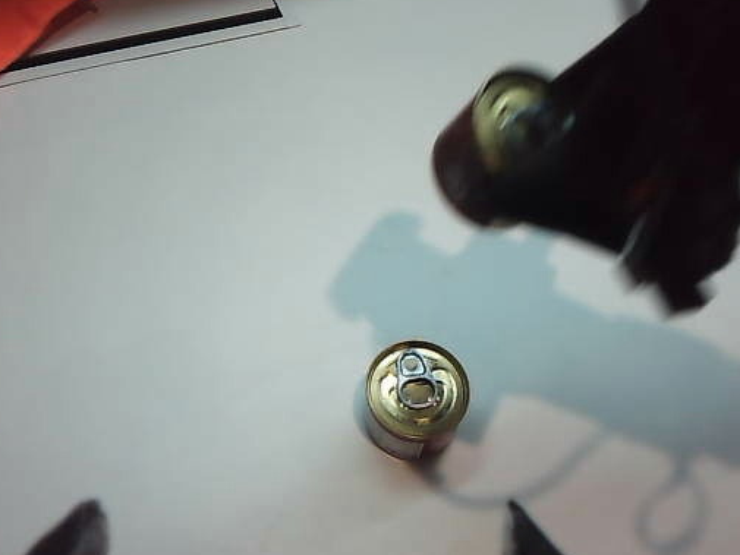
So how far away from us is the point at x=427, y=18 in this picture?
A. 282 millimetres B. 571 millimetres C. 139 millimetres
B. 571 millimetres
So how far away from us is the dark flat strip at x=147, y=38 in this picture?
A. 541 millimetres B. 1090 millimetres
A. 541 millimetres
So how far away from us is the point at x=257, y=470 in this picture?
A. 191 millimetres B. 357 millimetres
B. 357 millimetres
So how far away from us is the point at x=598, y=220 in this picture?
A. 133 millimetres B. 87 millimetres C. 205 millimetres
C. 205 millimetres
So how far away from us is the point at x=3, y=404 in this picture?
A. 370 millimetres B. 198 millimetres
A. 370 millimetres
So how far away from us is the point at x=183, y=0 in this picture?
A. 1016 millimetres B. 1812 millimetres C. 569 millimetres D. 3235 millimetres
C. 569 millimetres
